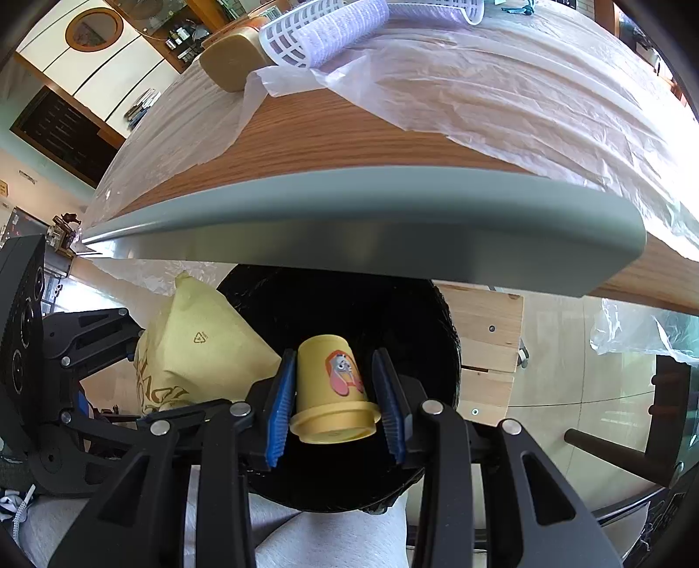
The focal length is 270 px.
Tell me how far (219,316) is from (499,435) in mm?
133

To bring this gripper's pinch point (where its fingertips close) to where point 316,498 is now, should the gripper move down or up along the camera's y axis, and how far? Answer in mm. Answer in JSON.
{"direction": "down", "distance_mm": 113}

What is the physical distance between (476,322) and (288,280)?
0.920ft

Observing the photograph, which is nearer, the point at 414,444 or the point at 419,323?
the point at 414,444

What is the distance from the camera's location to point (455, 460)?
55 mm

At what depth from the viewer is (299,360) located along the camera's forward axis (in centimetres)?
11.6

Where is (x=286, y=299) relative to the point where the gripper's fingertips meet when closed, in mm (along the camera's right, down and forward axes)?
(-48, -31, 115)

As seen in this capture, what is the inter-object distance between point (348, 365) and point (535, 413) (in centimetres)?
94.2

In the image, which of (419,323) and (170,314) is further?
(419,323)

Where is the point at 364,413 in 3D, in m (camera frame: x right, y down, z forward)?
(0.010, 0.045, 0.094)

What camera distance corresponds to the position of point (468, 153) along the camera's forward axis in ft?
0.211

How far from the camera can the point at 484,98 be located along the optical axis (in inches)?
2.61

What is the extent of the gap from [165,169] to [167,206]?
0.080 metres

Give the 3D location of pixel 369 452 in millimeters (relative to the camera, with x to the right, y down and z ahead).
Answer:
(23, 115, 170)

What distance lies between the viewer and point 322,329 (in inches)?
9.15

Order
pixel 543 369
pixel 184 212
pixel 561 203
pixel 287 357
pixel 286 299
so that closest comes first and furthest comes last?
1. pixel 561 203
2. pixel 184 212
3. pixel 287 357
4. pixel 286 299
5. pixel 543 369

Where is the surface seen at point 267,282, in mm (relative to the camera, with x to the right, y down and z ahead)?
(-67, -11, 251)

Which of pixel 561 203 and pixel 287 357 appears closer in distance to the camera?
pixel 561 203

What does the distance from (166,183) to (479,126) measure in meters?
0.160

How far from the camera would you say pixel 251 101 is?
115 millimetres

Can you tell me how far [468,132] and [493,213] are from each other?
44mm

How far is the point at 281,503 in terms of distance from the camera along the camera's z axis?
15.6 centimetres

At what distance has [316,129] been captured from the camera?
89mm

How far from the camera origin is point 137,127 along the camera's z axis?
0.263 metres

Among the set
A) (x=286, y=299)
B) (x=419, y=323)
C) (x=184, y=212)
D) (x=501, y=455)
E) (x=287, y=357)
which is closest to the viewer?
(x=501, y=455)

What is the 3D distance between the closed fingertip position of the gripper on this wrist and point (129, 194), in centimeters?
20.2

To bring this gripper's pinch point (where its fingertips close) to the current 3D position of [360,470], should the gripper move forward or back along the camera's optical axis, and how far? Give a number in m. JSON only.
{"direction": "forward", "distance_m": 0.035}
